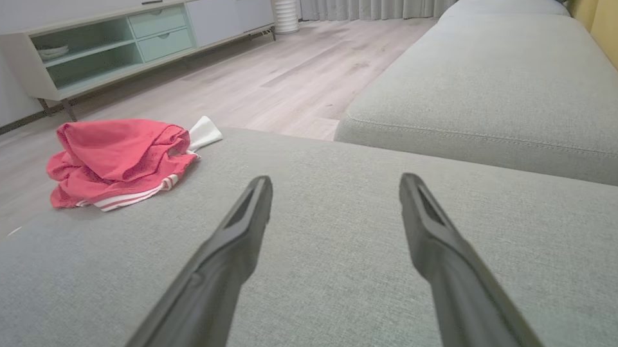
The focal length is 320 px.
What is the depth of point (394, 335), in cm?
21.4
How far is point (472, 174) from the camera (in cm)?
37.3
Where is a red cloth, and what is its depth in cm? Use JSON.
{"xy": [123, 155], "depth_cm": 43.9}
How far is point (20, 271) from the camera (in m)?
0.320
